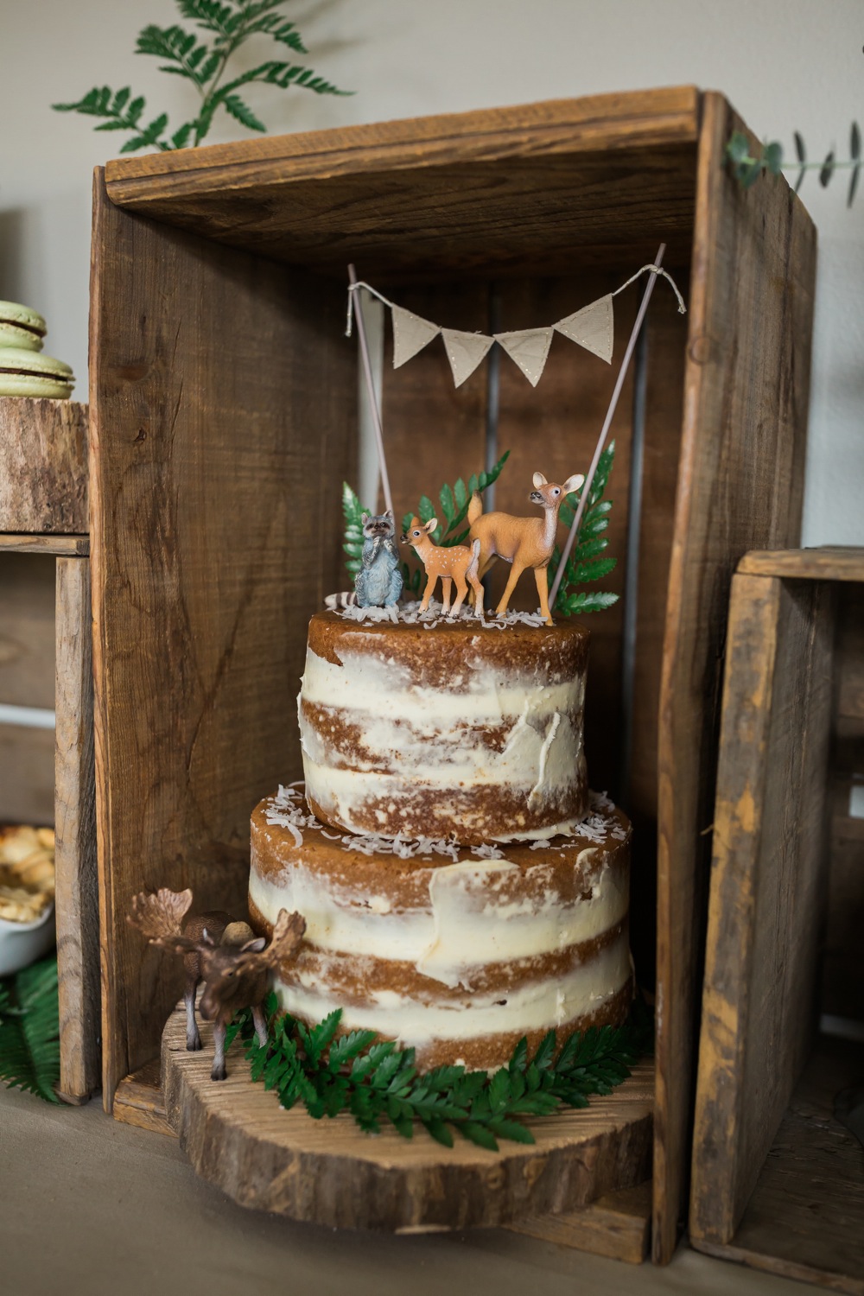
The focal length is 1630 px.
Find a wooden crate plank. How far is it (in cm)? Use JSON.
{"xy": [706, 556], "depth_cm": 74.7}
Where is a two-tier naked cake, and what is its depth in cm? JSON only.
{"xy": [447, 841], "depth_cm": 81.3}
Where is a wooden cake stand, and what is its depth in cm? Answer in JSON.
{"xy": [388, 1159], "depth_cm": 74.9}
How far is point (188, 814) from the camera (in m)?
0.938
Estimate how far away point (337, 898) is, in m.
0.801
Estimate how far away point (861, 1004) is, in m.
0.968
